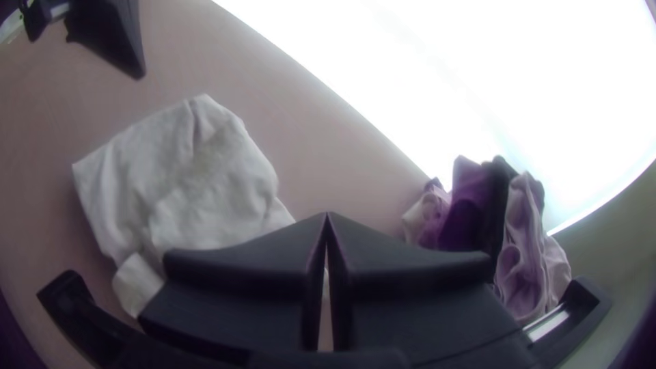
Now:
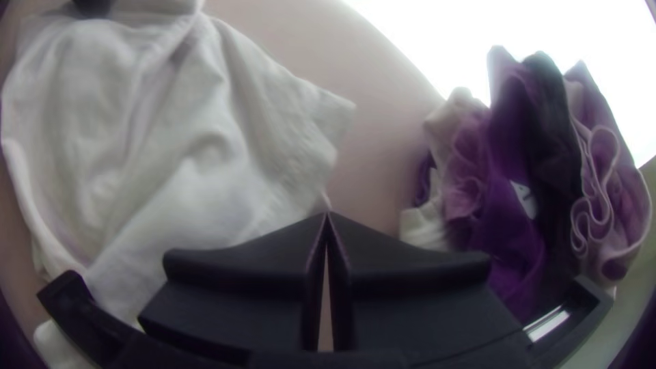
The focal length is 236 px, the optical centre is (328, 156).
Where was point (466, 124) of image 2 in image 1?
[427, 227]
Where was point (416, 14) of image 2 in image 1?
[404, 96]
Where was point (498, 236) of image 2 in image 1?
hidden
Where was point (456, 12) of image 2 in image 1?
[439, 91]
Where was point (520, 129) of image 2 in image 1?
[464, 232]
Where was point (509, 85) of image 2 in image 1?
[458, 204]
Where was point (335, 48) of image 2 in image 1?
[337, 165]
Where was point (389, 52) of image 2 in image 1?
[380, 147]
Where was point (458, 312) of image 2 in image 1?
on the gripper
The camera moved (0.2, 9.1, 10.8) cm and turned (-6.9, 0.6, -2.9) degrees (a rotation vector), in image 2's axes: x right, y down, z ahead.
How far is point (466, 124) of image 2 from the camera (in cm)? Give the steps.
Same point in image 1: (427, 227)
Lens distortion: too large to triangulate
Estimated depth ≈ 17.5 cm
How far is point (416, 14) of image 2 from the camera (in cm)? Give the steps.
Same point in image 1: (404, 96)
Lens distortion: too large to triangulate
Estimated depth ≈ 37.8 cm
